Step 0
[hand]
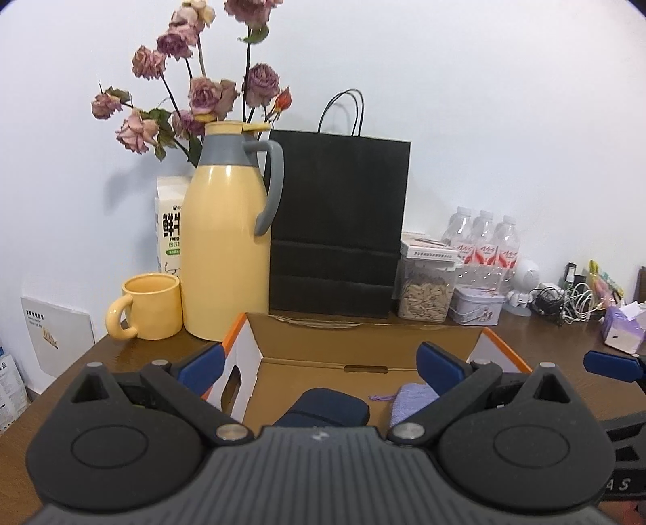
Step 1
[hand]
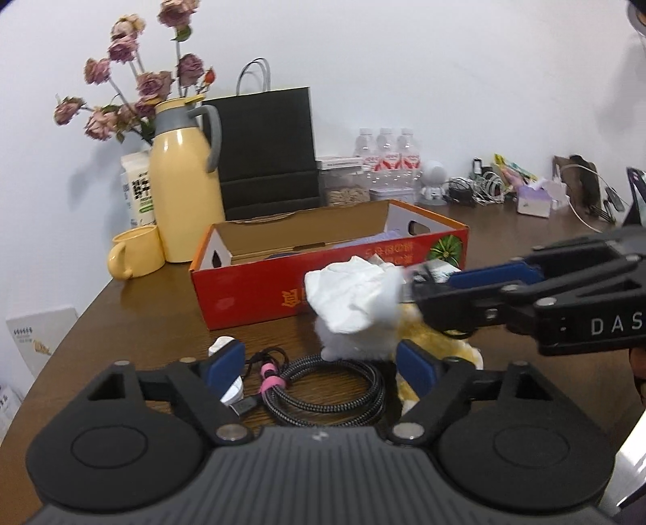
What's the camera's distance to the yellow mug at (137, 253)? 47 cm
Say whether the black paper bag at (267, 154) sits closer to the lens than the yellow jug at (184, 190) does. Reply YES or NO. NO
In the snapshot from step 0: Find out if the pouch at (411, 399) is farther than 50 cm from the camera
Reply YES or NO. NO
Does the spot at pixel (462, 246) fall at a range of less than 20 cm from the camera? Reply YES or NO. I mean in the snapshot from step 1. NO
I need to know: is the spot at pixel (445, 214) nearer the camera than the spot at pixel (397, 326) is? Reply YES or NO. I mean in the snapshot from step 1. NO
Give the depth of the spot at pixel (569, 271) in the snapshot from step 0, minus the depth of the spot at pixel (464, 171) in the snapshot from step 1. -26 cm
